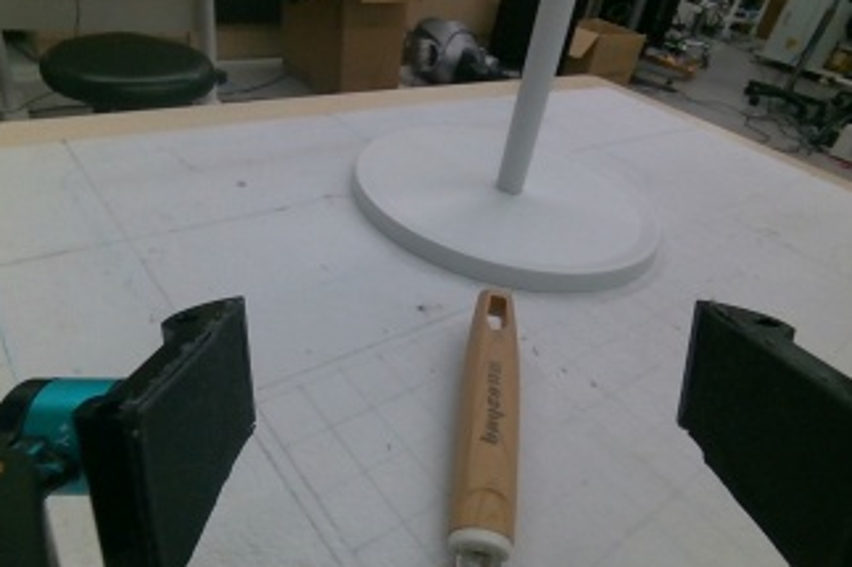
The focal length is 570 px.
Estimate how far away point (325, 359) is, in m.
0.253
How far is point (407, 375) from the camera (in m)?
0.252
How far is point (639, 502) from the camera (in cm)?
21.8
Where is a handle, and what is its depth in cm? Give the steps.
Pixel: (484, 497)
Edge pixels: (459, 423), (517, 426)
Size in the image = √((517 − 459)² + (426 − 423)²) = 58 px
Real size ≈ 2.1 cm
Distance from the camera = focal length × real size ÷ size in the image = 570 × 2.1 ÷ 58 = 20.6 cm
